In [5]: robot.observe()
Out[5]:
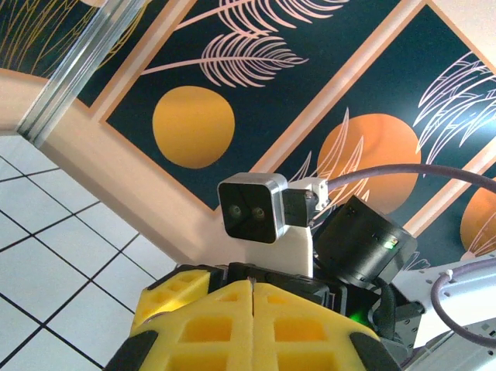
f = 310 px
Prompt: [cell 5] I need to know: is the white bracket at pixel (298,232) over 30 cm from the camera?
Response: No

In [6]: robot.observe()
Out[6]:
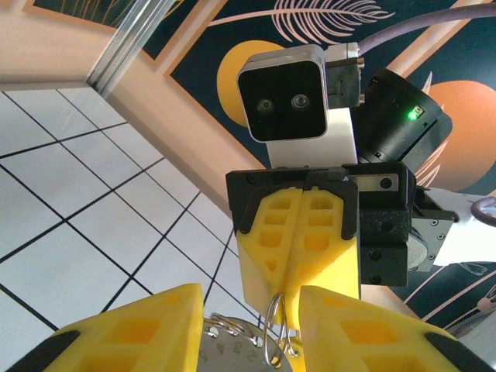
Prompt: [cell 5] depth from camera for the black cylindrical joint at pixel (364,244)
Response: 24.1 cm

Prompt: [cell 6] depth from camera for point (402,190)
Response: 16.6 cm

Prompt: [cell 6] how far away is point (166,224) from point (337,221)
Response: 39.2 cm

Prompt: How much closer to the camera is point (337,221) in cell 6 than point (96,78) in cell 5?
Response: 51.6 cm

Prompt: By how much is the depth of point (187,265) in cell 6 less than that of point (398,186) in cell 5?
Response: 23.4 cm

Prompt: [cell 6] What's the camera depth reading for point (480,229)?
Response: 26.1 cm

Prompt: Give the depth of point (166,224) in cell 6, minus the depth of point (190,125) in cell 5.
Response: -18.1 cm

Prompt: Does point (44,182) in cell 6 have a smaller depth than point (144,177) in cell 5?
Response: Yes

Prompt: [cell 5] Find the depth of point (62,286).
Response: 38.9 cm

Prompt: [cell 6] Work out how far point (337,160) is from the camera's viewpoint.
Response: 18.1 cm

